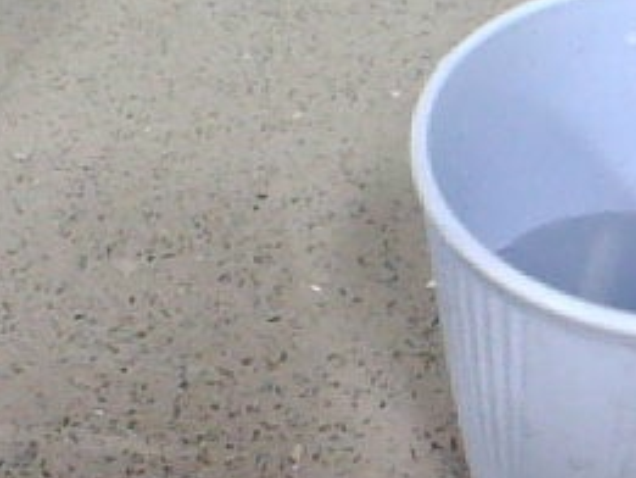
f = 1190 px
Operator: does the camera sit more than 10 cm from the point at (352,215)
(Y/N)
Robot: Y.
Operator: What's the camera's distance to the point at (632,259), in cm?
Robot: 25.1 cm.
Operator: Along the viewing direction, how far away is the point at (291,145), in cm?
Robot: 35.8 cm.
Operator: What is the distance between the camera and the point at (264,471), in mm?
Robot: 280 mm.
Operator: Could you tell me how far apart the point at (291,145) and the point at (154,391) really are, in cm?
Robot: 9.5 cm.
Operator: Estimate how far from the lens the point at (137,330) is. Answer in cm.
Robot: 31.3 cm.
